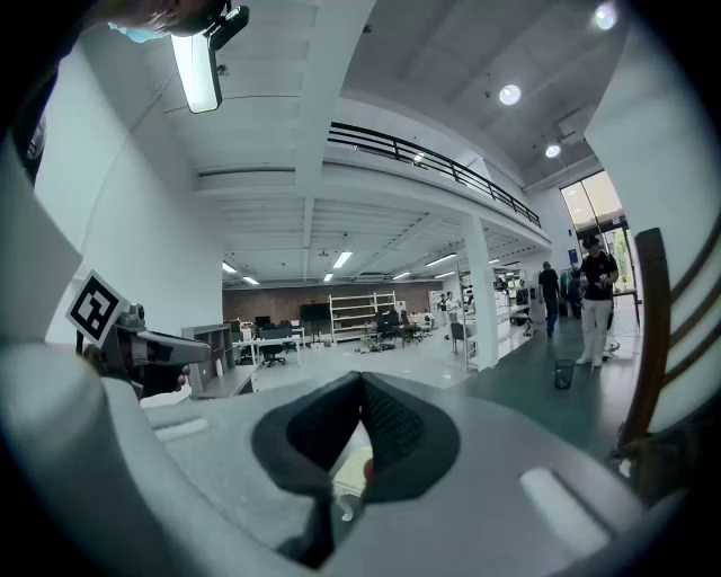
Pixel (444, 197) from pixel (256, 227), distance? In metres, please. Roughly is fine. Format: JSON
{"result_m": 3.1}
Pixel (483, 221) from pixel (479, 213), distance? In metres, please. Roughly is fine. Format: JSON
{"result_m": 0.2}
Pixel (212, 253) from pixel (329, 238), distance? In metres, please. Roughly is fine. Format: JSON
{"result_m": 2.2}
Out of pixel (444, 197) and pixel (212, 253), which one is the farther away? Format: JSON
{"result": "pixel (444, 197)"}
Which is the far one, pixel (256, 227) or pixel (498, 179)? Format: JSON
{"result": "pixel (498, 179)"}
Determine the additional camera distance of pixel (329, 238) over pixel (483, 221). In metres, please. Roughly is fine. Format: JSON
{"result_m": 1.0}
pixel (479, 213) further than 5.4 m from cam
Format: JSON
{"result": false}
